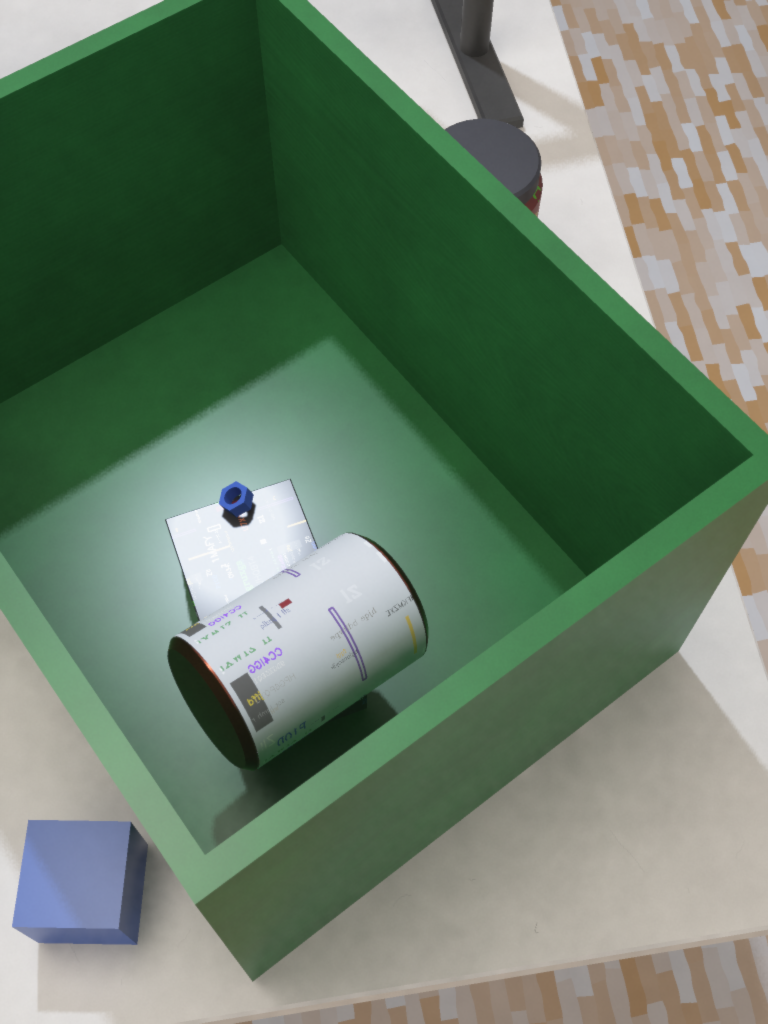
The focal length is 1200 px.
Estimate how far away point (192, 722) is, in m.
0.67
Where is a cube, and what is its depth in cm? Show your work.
Pixel: (81, 882)
Opposite edges: (19, 878), (143, 884)
Size in pixels = sqrt((143 - 19)^2 + (884 - 878)^2) = 124 px
Actual size ≈ 6.6 cm
Distance = focal length * actual size / size in pixels = 1200 * 6.6 / 124 = 63.9 cm
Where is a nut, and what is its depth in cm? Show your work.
Pixel: (233, 493)
Opposite edges: (225, 510), (247, 488)
Size in pixels = sqrt((247 - 225)^2 + (510 - 488)^2) = 31 px
Actual size ≈ 1.7 cm
Distance = focal length * actual size / size in pixels = 1200 * 1.7 / 31 = 65.8 cm
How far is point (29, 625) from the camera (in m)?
0.47
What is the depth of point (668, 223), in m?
1.83
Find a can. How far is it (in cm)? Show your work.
Pixel: (298, 649)
Opposite edges: (194, 716), (406, 575)
Size in pixels = sqrt((406 - 194)^2 + (716 - 575)^2) = 255 px
Actual size ≈ 12.5 cm
Distance = focal length * actual size / size in pixels = 1200 * 12.5 / 255 = 58.8 cm
